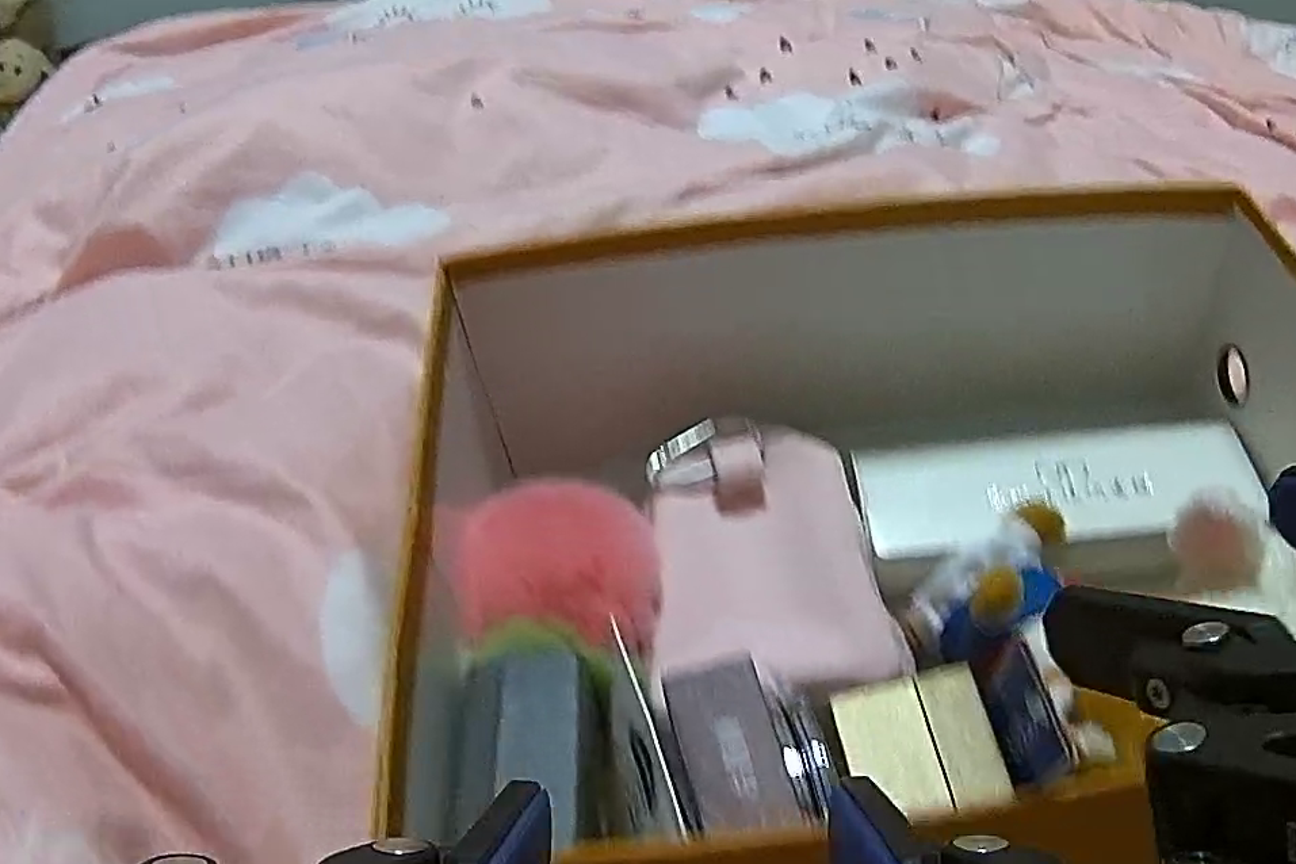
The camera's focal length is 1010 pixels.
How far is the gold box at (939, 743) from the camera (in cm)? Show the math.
True size ≈ 4.1 cm
Edges: (847, 766), (992, 731)
Size in pixels = √((992 - 847)² + (766 - 731)²) = 149 px
Depth = focal length · true size / size in pixels = 1010 · 4.1 / 149 = 27.8 cm
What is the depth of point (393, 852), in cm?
10.2
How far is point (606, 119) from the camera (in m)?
0.60
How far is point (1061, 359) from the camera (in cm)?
38.7
